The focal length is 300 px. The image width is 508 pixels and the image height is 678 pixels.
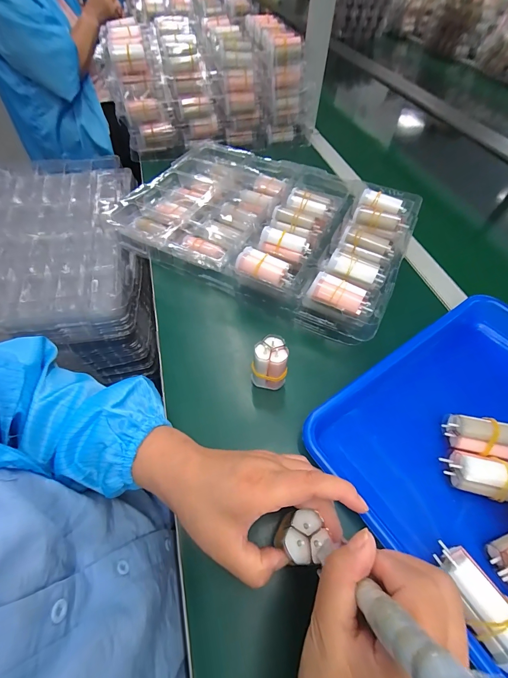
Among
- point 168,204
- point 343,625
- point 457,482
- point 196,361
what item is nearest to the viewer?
point 343,625

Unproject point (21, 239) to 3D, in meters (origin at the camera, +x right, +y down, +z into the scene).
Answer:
(-0.437, -0.188, 0.562)

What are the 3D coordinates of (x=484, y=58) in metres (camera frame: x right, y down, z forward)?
(0.941, -1.145, 1.223)

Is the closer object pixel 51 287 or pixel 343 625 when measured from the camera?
pixel 343 625

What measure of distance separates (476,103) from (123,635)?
1.883m

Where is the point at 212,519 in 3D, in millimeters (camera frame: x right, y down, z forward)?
(-29, 127, 210)

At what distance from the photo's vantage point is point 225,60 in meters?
0.570

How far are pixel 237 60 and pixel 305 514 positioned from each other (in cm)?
75.4

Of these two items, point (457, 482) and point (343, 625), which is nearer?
point (343, 625)

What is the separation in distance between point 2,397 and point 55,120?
1324 millimetres

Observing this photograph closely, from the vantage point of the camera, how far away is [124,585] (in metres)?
0.259

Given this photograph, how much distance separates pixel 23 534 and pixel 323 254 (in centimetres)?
41.2

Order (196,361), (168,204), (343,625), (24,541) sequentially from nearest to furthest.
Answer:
(343,625) → (24,541) → (196,361) → (168,204)

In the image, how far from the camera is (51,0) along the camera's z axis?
91.7cm

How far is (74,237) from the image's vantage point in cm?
57.3

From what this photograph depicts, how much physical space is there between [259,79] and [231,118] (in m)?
0.088

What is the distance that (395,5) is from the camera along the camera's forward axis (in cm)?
144.6

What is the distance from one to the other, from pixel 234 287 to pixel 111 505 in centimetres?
30.0

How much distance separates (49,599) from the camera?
7.88 inches

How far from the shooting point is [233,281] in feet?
1.409

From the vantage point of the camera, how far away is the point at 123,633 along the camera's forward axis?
0.218m

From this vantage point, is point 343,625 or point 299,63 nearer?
point 343,625

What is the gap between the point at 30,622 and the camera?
0.596 feet
